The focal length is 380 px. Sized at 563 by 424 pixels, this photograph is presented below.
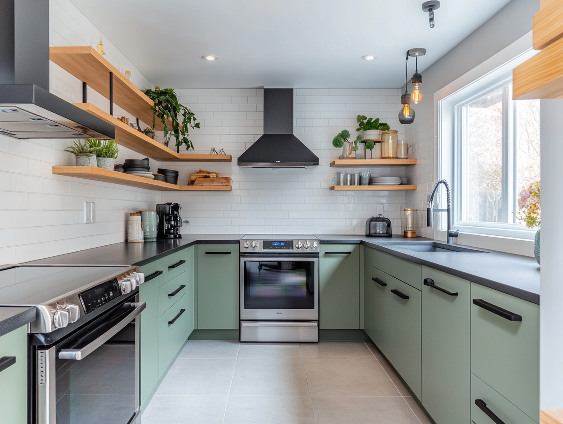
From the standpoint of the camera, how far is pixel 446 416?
5.85 feet

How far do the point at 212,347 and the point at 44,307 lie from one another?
2.36 metres

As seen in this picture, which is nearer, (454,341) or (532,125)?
(454,341)

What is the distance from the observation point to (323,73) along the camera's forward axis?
142 inches

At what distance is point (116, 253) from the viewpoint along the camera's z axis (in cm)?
232

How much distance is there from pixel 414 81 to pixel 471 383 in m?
1.91

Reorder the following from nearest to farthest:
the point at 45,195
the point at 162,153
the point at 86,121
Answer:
the point at 86,121, the point at 45,195, the point at 162,153

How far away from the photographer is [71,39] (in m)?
2.34

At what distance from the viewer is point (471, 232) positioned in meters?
2.86

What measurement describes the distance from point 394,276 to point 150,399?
172 cm

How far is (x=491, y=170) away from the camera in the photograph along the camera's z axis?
2.71 m

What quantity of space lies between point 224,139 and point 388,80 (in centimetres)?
178

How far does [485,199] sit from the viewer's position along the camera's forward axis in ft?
9.12

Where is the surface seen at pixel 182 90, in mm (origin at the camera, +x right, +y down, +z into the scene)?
(-1054, -1292, 4043)

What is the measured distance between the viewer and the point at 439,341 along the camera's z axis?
1857 millimetres

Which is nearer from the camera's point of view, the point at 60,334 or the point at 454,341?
the point at 60,334

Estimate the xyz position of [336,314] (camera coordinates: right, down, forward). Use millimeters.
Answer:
(489, 915, 3400)

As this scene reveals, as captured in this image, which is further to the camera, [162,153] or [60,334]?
[162,153]

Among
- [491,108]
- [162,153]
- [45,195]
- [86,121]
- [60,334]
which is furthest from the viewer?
[162,153]

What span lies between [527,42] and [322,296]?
2.35 metres

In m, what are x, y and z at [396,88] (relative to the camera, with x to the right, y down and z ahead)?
(1.23, -1.32, 4.05)

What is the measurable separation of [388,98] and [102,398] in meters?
3.71

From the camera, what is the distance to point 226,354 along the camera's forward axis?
3.10 metres
